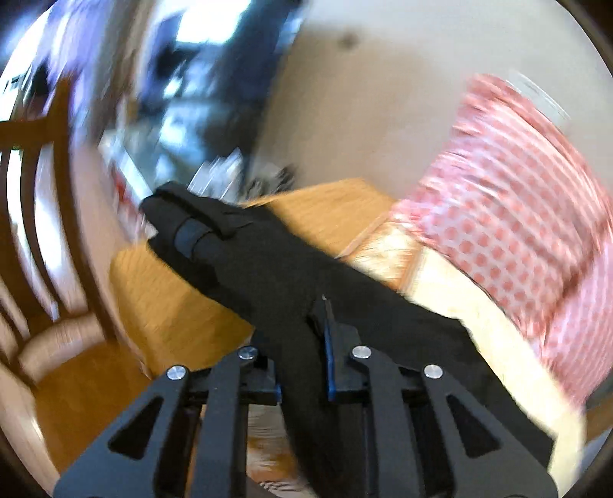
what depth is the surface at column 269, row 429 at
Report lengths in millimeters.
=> The surface at column 269, row 429 sits about 124 millimeters away.
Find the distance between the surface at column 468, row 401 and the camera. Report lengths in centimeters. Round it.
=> It's about 5 centimeters away.
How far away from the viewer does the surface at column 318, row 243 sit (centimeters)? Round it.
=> 32 centimeters, roughly.
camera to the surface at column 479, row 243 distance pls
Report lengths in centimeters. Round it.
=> Approximately 38 centimeters.
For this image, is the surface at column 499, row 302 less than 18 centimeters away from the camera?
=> Nope
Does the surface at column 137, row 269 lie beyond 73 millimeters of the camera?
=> Yep
